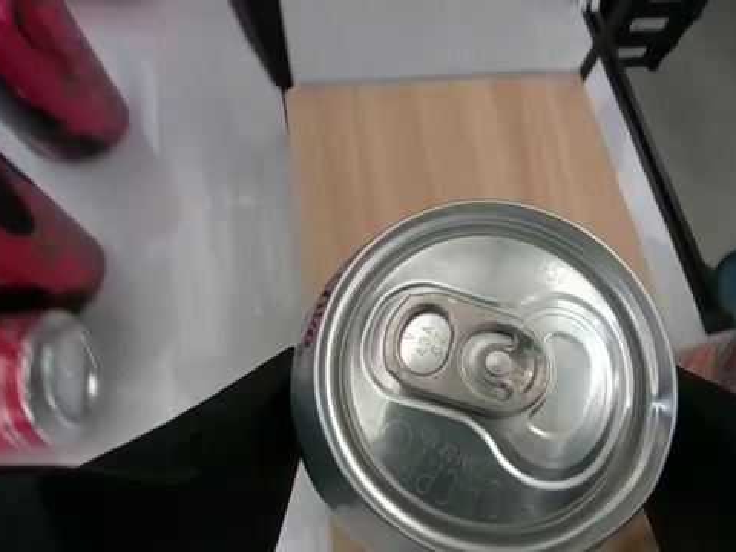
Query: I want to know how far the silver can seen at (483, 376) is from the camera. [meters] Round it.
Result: Around 0.08 m
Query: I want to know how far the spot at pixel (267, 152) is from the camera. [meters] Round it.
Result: Around 0.34 m
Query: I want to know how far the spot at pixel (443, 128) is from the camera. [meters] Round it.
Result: Around 0.30 m
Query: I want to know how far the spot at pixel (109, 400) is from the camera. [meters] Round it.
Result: Around 0.28 m
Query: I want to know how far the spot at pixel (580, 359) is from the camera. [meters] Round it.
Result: Around 0.08 m
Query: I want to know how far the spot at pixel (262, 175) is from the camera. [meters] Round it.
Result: Around 0.34 m
